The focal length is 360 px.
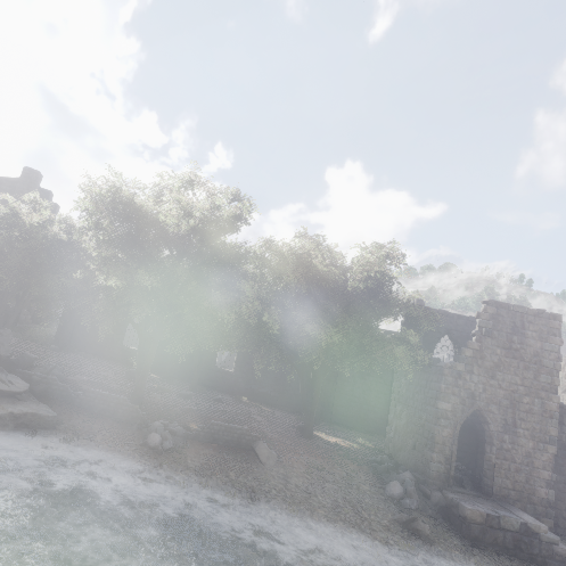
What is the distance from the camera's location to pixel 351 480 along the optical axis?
17.6 meters

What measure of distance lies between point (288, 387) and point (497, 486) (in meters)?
16.4

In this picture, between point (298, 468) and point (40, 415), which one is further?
point (298, 468)

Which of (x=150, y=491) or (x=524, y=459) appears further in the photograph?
(x=524, y=459)

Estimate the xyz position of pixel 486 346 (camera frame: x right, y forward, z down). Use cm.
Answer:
(1055, 2014, 331)

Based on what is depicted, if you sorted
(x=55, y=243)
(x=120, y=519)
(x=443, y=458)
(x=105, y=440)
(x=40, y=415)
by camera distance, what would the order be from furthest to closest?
(x=443, y=458), (x=55, y=243), (x=105, y=440), (x=40, y=415), (x=120, y=519)

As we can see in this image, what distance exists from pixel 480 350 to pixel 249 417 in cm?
1322

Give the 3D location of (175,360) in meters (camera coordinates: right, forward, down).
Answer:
(-9.29, 30.76, 6.61)

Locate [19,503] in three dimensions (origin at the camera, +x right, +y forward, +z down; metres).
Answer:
(-7.46, 9.93, 6.24)

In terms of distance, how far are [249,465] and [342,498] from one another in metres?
4.08

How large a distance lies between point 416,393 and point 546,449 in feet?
20.3

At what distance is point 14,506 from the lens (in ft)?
32.1

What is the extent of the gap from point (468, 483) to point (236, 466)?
12292 millimetres

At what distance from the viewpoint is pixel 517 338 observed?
66.8ft

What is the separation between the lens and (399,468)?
1980cm

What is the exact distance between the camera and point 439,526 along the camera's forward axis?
1644 centimetres

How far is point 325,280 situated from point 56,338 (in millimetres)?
24274

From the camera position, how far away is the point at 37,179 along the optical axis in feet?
100

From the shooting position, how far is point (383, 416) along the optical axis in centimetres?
3289

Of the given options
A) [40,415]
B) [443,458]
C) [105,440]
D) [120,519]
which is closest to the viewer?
[120,519]

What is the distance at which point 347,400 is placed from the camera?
32498mm

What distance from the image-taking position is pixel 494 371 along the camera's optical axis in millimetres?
19934

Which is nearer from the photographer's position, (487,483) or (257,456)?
(257,456)
